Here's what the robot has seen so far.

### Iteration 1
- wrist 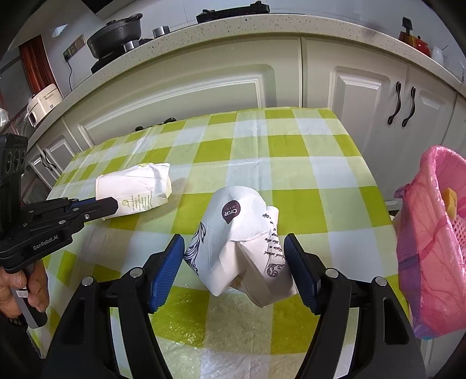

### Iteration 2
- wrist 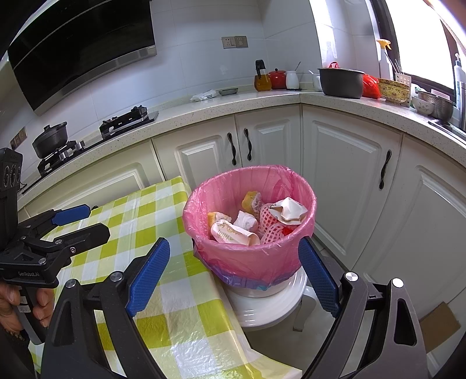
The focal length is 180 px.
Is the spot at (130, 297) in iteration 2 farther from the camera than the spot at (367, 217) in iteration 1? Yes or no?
no
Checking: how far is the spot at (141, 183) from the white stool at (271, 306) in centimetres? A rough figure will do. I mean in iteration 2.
around 57cm
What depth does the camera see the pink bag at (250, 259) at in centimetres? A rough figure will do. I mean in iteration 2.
around 23cm
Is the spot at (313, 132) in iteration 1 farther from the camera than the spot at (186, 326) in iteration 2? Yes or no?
yes
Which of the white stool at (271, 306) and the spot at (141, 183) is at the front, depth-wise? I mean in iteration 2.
the white stool at (271, 306)
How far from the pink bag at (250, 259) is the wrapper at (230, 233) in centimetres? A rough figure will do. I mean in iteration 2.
around 11cm
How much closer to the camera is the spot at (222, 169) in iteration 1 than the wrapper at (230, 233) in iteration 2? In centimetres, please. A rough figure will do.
10cm
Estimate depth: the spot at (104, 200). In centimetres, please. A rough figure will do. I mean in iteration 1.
around 15cm
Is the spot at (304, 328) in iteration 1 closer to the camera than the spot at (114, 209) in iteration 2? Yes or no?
yes
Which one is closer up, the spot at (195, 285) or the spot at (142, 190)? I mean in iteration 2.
the spot at (195, 285)
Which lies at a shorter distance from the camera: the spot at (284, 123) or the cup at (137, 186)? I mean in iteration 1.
the cup at (137, 186)
